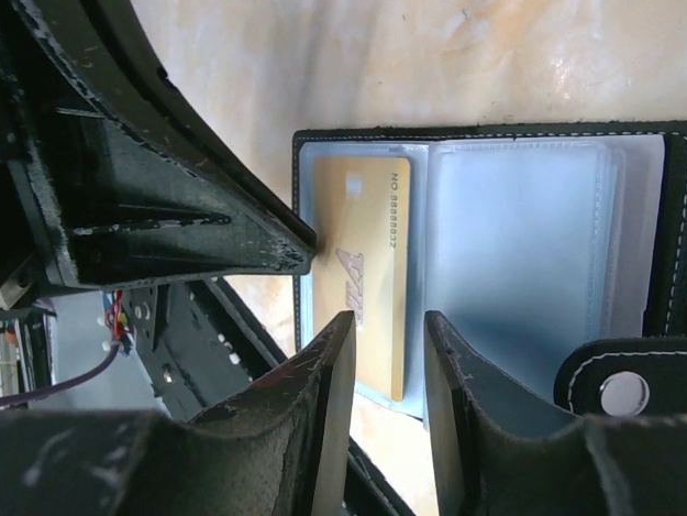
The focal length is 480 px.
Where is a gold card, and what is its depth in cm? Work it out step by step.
Location: (362, 183)
Endpoints: (356, 378), (362, 158)
Apparent span = sqrt((362 - 356)**2 + (378 - 158)**2) = 220 px
True span ~ 8.3 cm
Distance = focal length * true span / apparent span = 480 * 8.3 / 220 = 18.1 cm
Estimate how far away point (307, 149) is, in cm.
19.2
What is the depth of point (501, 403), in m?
0.079
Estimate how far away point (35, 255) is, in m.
0.151
